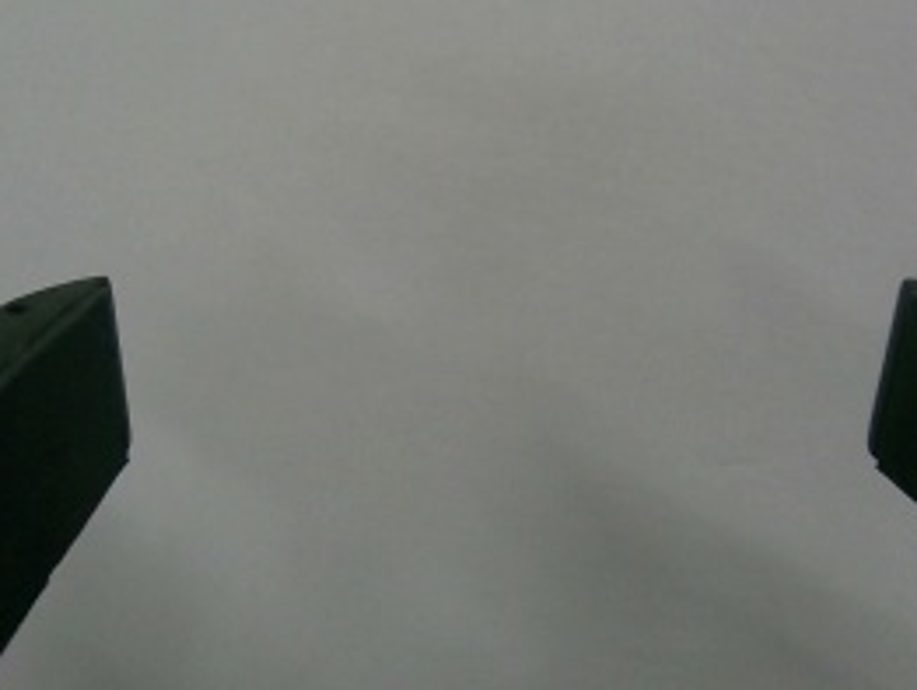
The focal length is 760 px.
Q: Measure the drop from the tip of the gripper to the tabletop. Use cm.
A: ~4.7 centimetres
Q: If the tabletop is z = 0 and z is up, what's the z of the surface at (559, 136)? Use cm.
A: ~0.0 centimetres
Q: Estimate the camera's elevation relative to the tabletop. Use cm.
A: ~15.0 centimetres
